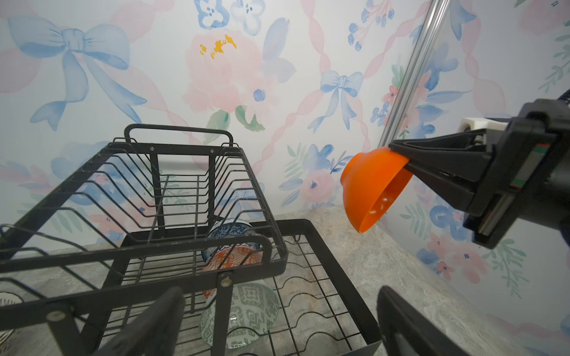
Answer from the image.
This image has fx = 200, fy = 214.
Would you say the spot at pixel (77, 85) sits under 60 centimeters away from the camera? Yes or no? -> Yes.
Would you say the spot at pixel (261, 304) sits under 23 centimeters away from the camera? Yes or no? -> No.
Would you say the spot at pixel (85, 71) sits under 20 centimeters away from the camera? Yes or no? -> No.
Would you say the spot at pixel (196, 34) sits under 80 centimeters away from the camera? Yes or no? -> Yes.
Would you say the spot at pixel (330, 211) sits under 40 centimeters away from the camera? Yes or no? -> No.
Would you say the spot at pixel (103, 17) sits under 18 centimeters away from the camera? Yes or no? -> No.
